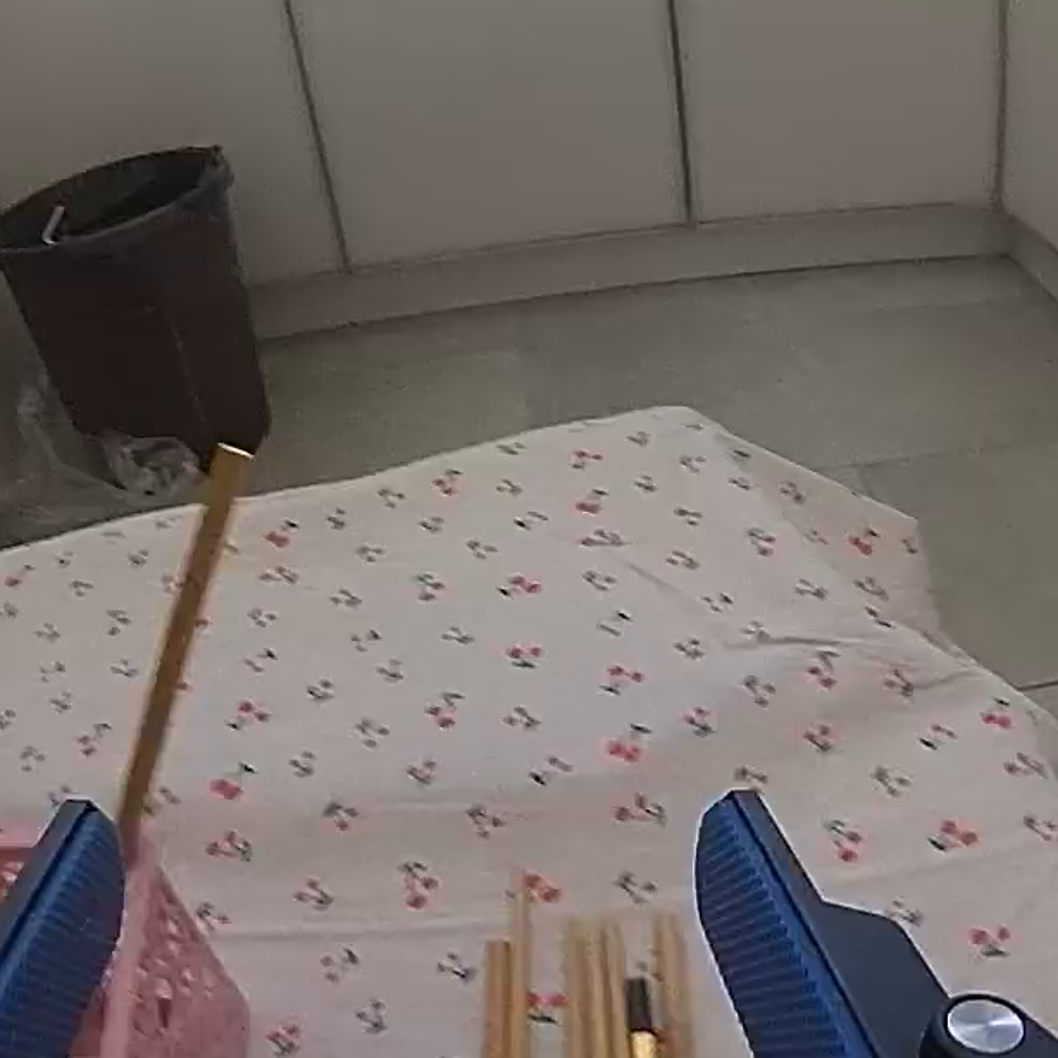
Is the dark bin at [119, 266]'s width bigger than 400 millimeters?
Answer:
nope
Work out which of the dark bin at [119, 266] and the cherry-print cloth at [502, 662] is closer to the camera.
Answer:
cherry-print cloth
